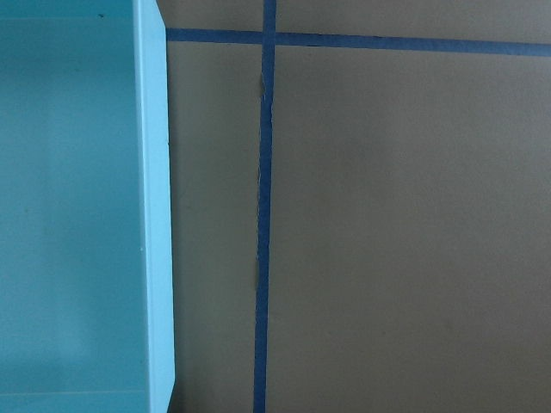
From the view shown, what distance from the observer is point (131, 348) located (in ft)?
1.088

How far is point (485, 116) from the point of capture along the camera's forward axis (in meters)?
0.340

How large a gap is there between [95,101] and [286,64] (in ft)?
0.516

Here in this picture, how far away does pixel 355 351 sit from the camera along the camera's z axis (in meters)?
0.344

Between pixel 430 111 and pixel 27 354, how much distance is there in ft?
1.285

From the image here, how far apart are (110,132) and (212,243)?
0.399 feet

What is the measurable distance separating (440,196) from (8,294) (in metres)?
0.368

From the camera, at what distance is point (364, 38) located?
0.331m

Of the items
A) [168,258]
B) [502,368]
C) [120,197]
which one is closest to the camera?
[168,258]

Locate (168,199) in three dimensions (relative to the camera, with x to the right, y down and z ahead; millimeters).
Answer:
(-82, -5, 301)

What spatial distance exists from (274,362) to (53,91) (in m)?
0.287

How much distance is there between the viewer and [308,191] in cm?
33.5

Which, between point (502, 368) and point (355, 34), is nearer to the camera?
point (355, 34)

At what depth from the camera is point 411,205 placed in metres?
0.340

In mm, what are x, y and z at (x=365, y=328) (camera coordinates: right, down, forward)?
(77, 106, 343)

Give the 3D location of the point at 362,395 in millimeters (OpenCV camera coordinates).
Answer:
(74, 166, 346)

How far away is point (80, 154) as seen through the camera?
32.1 centimetres

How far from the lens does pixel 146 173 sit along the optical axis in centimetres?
22.4

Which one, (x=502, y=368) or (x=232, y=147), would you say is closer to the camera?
(x=232, y=147)

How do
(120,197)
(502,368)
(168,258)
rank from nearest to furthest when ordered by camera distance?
(168,258) → (120,197) → (502,368)

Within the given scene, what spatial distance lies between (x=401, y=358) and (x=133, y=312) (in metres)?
0.232

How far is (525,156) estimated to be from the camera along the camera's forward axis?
34.4 centimetres
